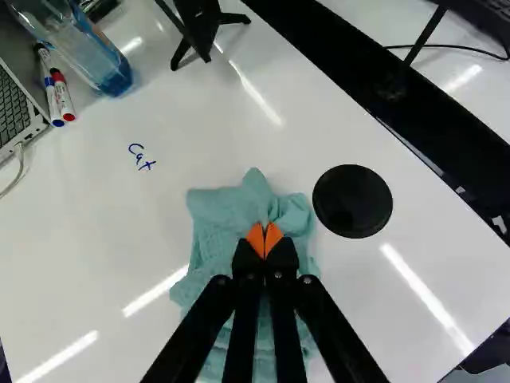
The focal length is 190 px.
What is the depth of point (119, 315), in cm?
22.5
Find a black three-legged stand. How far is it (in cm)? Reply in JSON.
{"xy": [195, 24], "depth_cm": 21.8}
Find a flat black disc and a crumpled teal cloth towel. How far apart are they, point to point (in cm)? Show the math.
Flat black disc: at (353, 201), depth ≈ 22.1 cm
Crumpled teal cloth towel: at (219, 207), depth ≈ 20.1 cm
Offset across the image ≈ 15.1 cm
Depth offset = 22.1 - 20.1 = 2.0 cm
Total distance = √(offset across the image² + depth offset²) = √(15.1² + 2.0²) = 15.2 cm
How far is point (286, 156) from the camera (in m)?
0.25
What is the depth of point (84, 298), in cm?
23.5
